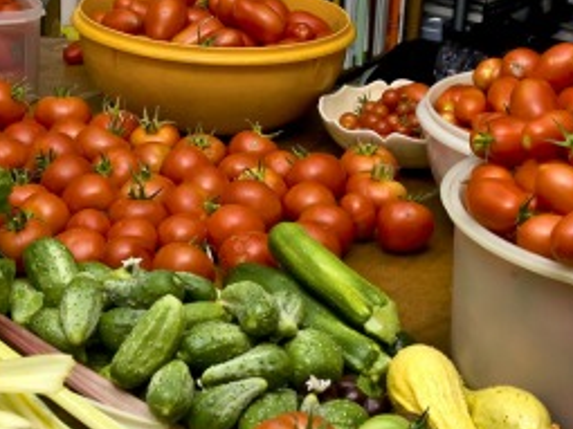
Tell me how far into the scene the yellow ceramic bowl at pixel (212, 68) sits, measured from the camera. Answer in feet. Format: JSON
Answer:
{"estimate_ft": 7}
